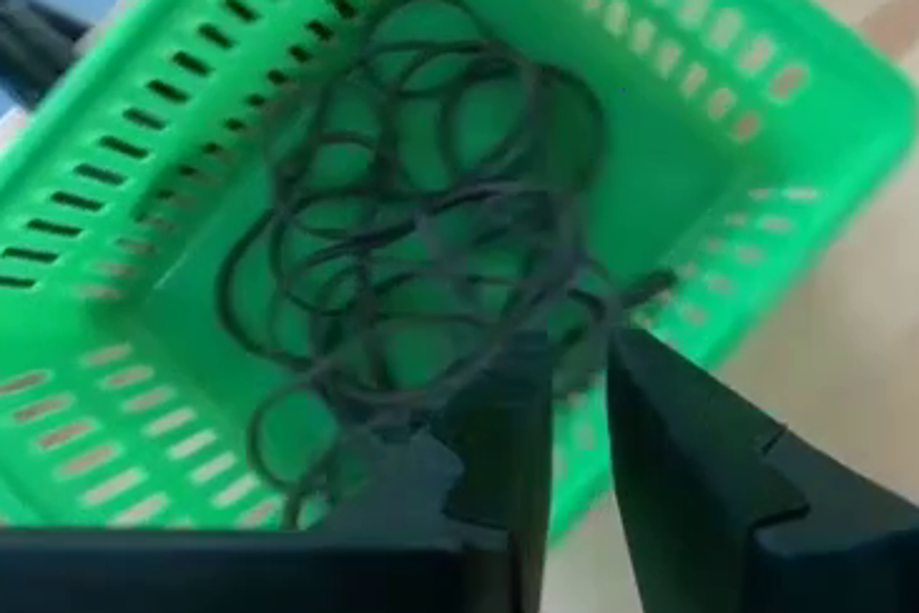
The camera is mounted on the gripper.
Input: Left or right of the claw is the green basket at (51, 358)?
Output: Left
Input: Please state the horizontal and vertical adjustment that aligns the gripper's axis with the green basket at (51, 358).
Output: Left by 0.106 m, down by 0.028 m
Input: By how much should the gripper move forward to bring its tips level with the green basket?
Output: 0.051 m
